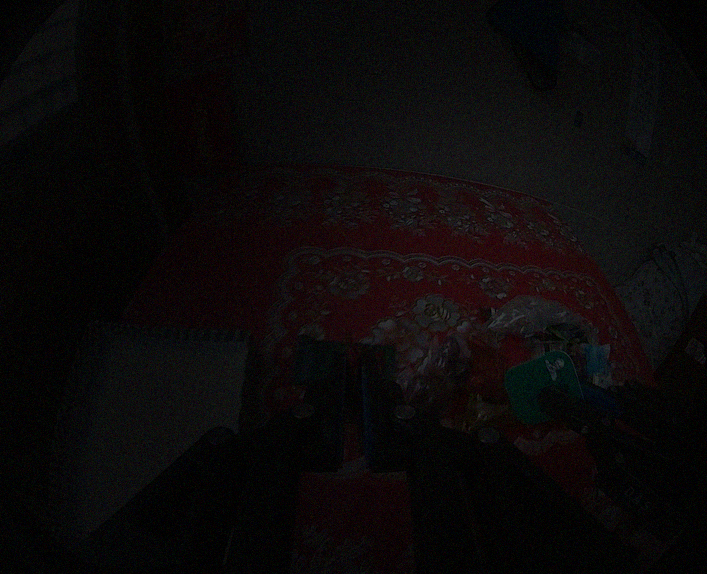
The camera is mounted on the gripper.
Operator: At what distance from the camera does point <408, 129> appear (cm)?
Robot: 50.4 cm
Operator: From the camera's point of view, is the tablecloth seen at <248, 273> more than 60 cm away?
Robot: no
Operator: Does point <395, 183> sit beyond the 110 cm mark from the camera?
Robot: no
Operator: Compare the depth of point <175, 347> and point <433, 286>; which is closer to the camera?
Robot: point <175, 347>
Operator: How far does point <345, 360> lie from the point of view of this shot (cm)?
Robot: 11.1 cm
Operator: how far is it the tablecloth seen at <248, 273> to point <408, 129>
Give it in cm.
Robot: 45.3 cm
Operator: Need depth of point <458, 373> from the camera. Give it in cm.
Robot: 21.9 cm
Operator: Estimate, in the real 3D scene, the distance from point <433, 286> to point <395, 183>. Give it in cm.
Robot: 28.8 cm
